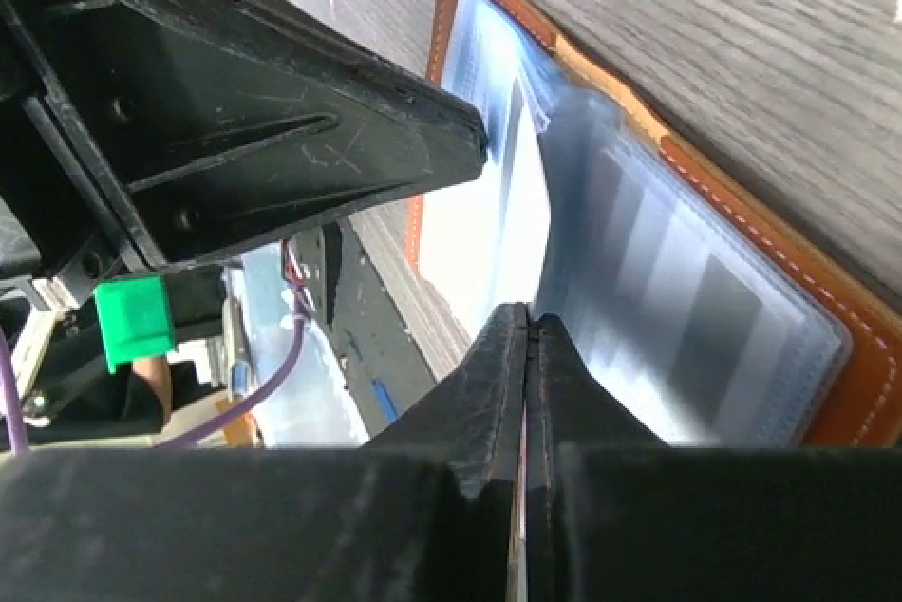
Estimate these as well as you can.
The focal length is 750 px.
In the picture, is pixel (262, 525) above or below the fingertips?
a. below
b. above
a.
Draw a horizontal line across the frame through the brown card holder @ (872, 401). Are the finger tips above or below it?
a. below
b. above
b.
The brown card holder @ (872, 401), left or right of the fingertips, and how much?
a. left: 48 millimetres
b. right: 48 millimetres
b.
